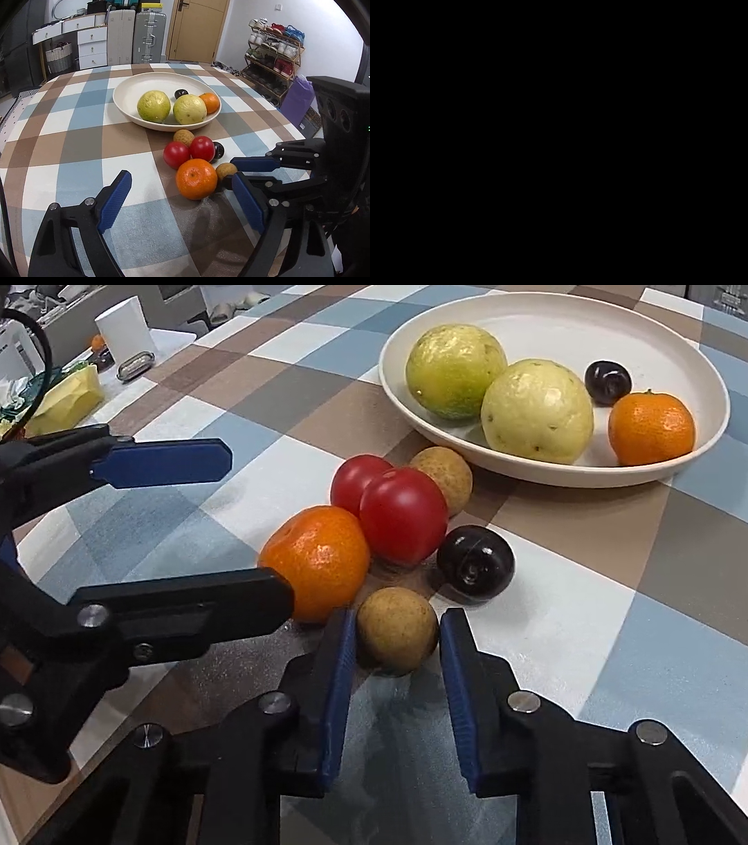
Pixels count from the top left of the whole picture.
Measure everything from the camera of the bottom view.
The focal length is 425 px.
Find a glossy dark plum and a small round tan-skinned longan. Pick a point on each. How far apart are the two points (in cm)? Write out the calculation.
Glossy dark plum: at (476, 560), depth: about 13.4 cm
Small round tan-skinned longan: at (398, 628), depth: about 11.7 cm
Difference in the image plane: about 3.1 cm
Depth difference = 13.4 - 11.7 = 1.7 cm
Straight-line distance = sqrt(difference in the image plane^2 + depth difference^2) = sqrt(3.1^2 + 1.7^2) = 3.5 cm
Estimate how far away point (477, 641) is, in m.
0.14
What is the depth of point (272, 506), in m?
0.20
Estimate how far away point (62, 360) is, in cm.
82.3
